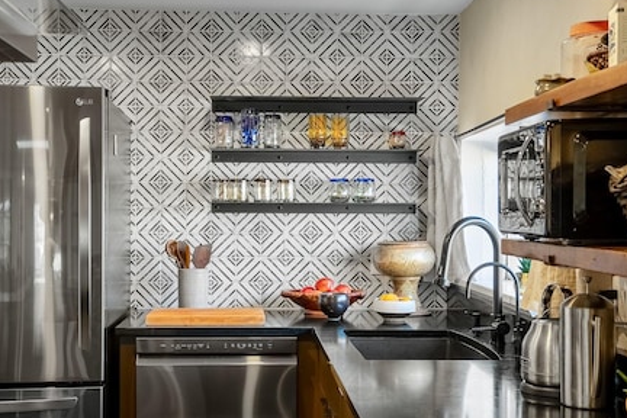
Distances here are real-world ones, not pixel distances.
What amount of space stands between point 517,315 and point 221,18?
2262mm

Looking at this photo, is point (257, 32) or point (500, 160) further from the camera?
point (257, 32)

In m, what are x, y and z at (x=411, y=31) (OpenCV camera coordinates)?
(0.50, -0.91, 4.21)

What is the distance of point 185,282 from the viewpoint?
386cm

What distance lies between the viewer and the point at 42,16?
4.73 ft

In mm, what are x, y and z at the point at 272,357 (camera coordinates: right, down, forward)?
(-174, 627, 3400)

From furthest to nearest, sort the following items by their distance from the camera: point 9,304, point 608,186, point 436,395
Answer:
point 9,304
point 436,395
point 608,186

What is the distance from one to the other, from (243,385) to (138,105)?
157cm

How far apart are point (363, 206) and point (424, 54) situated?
850mm

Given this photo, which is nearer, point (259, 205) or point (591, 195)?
point (591, 195)

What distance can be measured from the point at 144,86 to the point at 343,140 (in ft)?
3.41

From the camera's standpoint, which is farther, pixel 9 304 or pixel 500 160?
pixel 9 304

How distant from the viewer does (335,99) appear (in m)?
4.04

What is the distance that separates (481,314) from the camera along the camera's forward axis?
10.8ft

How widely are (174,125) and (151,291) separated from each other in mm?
848

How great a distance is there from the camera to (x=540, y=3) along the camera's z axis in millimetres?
3011

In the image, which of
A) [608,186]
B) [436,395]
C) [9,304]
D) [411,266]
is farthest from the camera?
[411,266]

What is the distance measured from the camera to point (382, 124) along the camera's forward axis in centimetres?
422

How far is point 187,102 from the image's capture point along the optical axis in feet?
13.5

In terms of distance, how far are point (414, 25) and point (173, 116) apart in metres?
1.32

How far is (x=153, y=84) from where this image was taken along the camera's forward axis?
409cm

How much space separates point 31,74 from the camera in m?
4.02

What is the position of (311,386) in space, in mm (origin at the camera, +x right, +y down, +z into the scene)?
(-9, 724, 3290)
